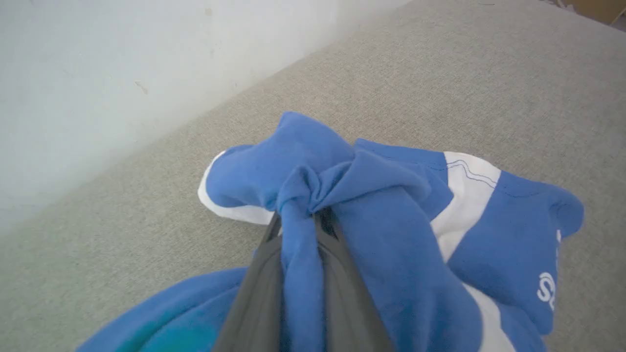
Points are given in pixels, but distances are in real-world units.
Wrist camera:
distance from pixel <246, 132> to pixel <342, 33> is roughly 325 millimetres
A straight line from pixel <60, 312> to pixel <130, 119> would be 260 millimetres long.
The photo places pixel <189, 230> at a depth of 181 millimetres.
